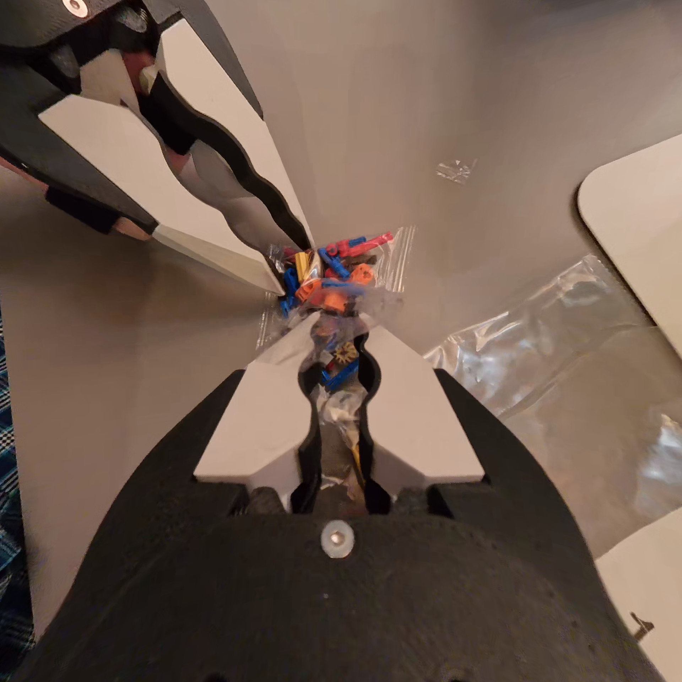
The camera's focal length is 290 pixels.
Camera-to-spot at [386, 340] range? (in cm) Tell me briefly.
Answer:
It's about 10.9 cm away.
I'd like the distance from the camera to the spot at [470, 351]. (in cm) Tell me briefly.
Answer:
Somewhere near 15.7 cm.
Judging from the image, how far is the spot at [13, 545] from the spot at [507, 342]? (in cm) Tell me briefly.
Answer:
25.5 cm or so.
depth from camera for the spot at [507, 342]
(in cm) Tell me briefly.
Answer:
Depth: 15.8 cm.
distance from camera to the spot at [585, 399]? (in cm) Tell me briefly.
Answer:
The depth is 14.9 cm.
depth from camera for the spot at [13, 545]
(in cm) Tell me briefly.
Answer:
That's 12.6 cm.
